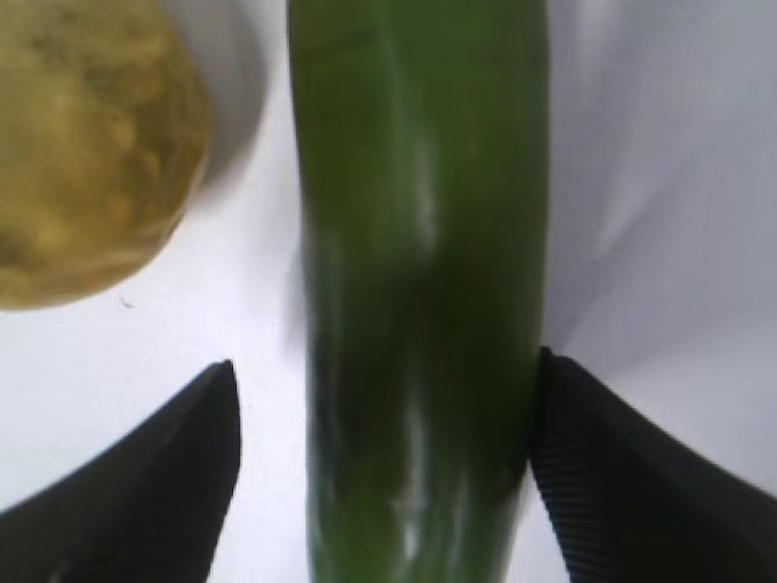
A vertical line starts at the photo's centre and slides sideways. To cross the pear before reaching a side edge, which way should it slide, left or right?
left
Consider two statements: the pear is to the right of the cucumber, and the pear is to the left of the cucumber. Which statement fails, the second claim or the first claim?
the first claim
